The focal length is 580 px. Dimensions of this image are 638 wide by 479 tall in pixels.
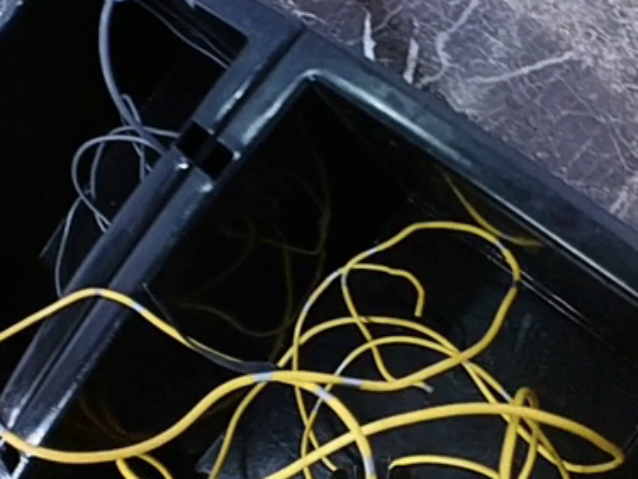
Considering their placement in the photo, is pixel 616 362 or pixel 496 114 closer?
pixel 616 362

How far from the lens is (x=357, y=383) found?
0.165 meters

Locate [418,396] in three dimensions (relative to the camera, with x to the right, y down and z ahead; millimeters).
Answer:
(28, 46, 163)

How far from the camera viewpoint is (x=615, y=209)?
0.156 metres

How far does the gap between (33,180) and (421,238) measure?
153 millimetres

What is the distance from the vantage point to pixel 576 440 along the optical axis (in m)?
0.142

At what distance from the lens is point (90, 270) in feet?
0.408

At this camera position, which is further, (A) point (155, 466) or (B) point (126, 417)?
(A) point (155, 466)

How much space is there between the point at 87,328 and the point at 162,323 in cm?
1.7

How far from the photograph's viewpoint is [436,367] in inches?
6.31

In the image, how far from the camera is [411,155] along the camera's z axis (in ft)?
0.370

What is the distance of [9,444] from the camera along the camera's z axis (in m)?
0.124

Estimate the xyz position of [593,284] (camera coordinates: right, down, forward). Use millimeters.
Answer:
(47, 8, 92)

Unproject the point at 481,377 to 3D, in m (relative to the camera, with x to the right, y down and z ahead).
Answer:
(0.045, 0.040, 0.157)

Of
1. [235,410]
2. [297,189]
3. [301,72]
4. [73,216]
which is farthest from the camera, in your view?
[73,216]

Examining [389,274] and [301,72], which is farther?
[389,274]

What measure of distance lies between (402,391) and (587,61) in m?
0.120

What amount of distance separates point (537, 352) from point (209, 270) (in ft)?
0.301

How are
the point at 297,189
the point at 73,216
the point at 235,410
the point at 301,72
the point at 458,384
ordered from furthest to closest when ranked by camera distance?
the point at 73,216 → the point at 235,410 → the point at 458,384 → the point at 297,189 → the point at 301,72

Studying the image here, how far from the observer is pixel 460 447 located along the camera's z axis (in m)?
0.155

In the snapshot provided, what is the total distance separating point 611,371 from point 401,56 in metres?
0.126

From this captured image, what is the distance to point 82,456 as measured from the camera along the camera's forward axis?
0.419ft

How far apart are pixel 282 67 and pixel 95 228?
143mm
